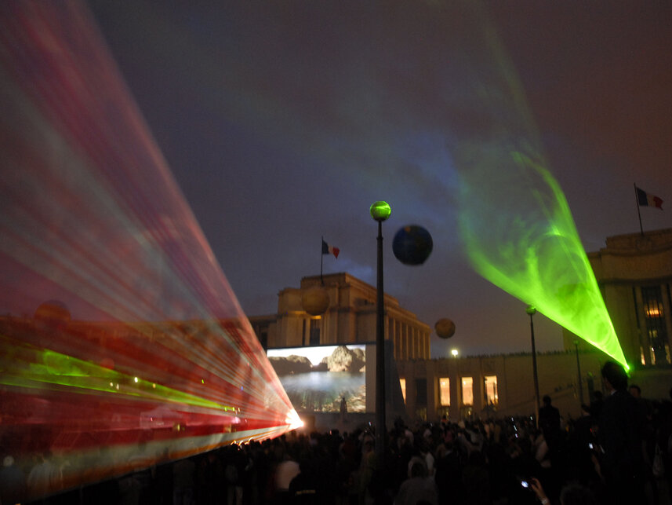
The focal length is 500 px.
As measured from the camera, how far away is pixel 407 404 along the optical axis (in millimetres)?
50336

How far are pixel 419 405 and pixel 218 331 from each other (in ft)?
76.8

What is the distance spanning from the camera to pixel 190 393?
1619 inches

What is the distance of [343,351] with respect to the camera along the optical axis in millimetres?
33373

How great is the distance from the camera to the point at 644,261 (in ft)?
172

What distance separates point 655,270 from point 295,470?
56762mm

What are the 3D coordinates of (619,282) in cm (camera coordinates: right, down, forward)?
(2956, 311, 5177)

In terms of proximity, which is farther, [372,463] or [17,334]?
[17,334]

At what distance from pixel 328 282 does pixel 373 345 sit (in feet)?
127

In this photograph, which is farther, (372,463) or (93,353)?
(93,353)

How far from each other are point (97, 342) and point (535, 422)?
58.4 metres

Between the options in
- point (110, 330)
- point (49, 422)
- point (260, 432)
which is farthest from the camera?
point (110, 330)

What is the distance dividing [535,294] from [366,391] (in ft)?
110

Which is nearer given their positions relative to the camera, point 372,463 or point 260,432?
point 372,463

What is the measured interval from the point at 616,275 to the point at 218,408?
138 ft

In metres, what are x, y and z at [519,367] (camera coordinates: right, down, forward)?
(17.05, 10.71, 46.12)

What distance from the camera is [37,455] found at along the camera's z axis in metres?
9.67

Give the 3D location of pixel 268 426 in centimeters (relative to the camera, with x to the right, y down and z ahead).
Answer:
(-408, 1054, 3013)

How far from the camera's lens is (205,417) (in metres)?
30.7

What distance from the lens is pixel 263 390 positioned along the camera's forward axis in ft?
122

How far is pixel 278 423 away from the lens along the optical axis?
104 feet

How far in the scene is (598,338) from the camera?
152 ft

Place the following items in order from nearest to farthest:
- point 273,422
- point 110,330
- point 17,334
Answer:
point 273,422 → point 17,334 → point 110,330
